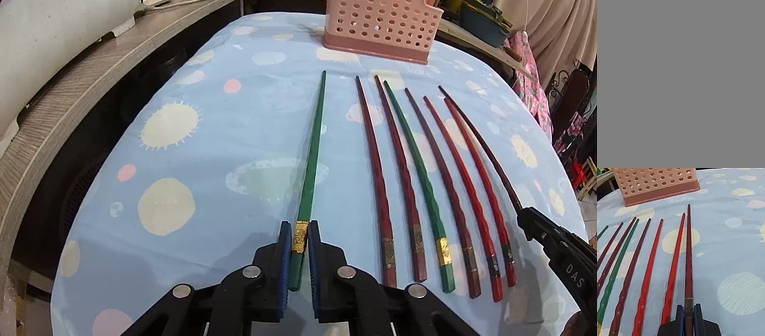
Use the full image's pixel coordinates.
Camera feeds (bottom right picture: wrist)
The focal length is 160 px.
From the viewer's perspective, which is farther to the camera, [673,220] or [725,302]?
[673,220]

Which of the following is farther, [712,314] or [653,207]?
[653,207]

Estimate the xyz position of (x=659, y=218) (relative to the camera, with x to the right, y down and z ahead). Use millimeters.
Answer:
(-39, -61, 282)

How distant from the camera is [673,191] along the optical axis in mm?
350

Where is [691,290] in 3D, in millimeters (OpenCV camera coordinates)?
(10, 37, 153)

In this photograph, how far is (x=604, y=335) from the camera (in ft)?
0.449

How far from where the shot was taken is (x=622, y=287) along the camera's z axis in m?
0.181

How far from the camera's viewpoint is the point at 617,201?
1.412 feet

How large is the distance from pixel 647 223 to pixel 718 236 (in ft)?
0.414

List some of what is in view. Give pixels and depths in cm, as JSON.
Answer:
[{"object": "dark maroon chopstick", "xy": [688, 257], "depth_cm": 18.9}]

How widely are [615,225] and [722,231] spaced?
215 mm

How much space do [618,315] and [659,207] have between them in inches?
9.03

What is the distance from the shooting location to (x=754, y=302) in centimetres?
12.9

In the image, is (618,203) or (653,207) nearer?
(653,207)

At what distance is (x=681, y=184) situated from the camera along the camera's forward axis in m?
0.339

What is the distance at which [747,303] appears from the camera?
131 mm

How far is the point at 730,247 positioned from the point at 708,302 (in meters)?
0.078

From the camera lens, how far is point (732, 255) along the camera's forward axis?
17.8 cm
